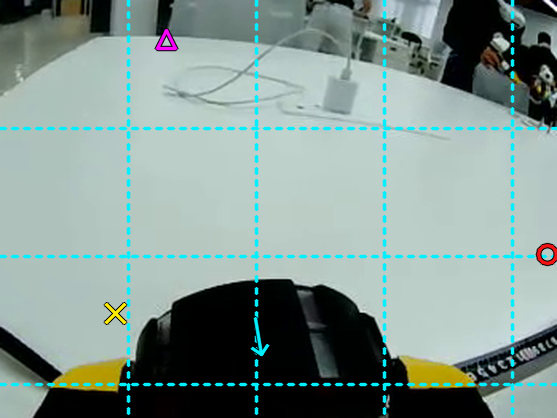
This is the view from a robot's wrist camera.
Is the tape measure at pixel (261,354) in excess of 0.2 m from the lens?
No
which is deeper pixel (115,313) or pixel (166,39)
Pixel (166,39)
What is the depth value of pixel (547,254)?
About 0.292 m
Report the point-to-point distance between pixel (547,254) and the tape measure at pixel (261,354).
About 0.379 m
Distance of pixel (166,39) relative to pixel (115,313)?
About 0.869 m
